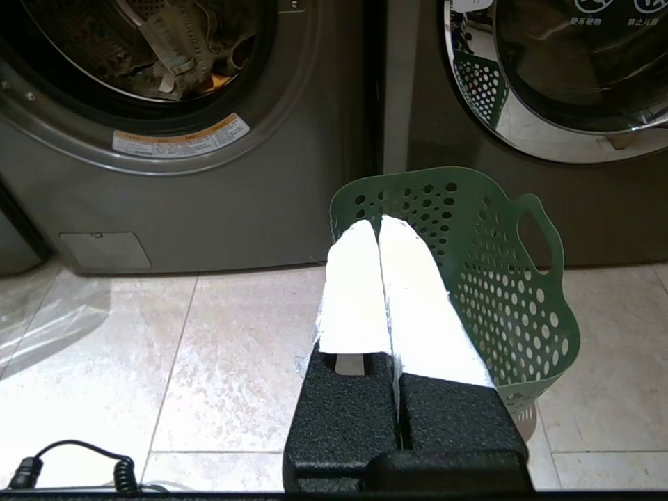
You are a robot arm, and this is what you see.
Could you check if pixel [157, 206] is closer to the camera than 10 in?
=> No.
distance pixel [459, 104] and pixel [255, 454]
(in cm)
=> 66.5
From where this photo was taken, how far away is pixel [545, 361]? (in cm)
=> 61.0
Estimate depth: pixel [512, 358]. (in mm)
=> 711
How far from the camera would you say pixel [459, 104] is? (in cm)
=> 70.6
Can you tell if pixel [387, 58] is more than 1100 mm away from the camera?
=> No.
